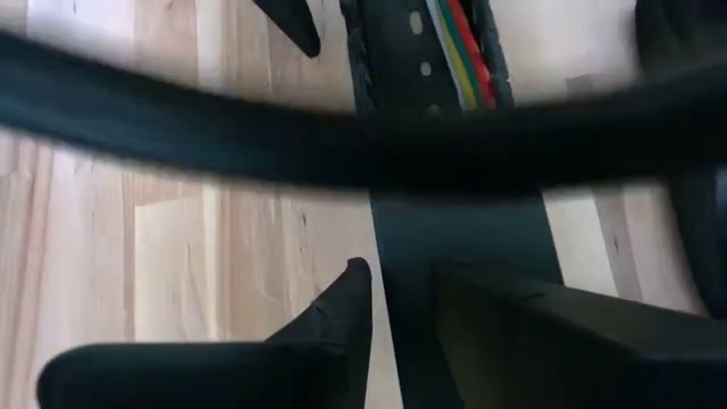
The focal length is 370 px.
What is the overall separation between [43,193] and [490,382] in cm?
25.7

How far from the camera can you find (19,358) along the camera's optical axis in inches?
7.84

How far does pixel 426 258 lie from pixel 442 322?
27 mm

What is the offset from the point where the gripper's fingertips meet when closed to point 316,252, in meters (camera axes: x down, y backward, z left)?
(0.001, -0.058, 0.032)

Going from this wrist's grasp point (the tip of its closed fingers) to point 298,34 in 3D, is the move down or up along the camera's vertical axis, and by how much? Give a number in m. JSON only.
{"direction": "up", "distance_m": 0.087}

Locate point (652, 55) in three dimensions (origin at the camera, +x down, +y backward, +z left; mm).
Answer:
(-58, -138, -109)

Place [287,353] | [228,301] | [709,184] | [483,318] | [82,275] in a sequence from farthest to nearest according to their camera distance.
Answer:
1. [82,275]
2. [228,301]
3. [709,184]
4. [483,318]
5. [287,353]

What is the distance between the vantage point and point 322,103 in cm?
17.7

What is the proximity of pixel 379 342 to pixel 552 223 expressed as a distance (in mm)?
85

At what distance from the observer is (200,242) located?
183 millimetres

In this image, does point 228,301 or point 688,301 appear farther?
point 228,301

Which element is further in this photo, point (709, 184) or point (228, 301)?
point (228, 301)

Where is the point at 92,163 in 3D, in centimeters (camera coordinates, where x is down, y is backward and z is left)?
(-2.6, -20.7, 15.4)

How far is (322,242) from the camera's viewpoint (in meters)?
0.168

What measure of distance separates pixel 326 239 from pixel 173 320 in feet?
0.289

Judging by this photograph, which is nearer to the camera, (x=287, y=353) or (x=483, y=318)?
(x=287, y=353)

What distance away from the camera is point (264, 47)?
0.190 meters

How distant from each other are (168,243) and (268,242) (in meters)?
0.056

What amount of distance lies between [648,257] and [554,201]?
3.8cm

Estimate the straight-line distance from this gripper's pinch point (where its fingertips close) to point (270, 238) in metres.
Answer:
0.085

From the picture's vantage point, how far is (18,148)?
222mm

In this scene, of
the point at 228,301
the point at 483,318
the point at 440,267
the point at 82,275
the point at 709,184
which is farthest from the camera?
the point at 82,275

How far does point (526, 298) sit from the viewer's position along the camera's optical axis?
0.064 metres

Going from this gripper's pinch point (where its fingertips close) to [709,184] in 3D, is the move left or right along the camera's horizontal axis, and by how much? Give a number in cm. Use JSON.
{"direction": "right", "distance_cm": 10.9}

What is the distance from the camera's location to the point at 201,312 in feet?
0.580

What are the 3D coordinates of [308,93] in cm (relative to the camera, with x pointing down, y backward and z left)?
(-5.6, -18.0, 2.7)

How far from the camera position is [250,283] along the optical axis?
0.173 m
